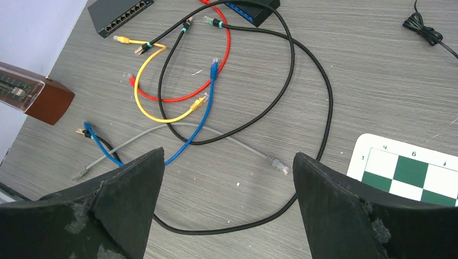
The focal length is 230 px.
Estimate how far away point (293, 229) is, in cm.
35.4
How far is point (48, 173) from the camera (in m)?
0.523
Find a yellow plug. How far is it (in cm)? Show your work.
Position in the image: (199, 102)
Opposite edges: (192, 109), (207, 94)
Span in pixels = √((207 - 192)² + (109 - 94)²) = 21 px
Actual span ≈ 4.1 cm
Distance = focal length · actual span / span in pixels = 230 · 4.1 / 21 = 44.9 cm
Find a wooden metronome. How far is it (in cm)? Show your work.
Position in the image: (35, 94)
Opposite edges: (22, 111), (39, 74)
Span in pixels = √((39 - 22)² + (111 - 74)²) = 41 px
Actual span ≈ 9.2 cm
Distance = focal length · actual span / span in pixels = 230 · 9.2 / 41 = 51.6 cm
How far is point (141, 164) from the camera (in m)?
0.118
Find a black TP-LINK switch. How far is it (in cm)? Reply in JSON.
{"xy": [112, 13], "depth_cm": 57.1}
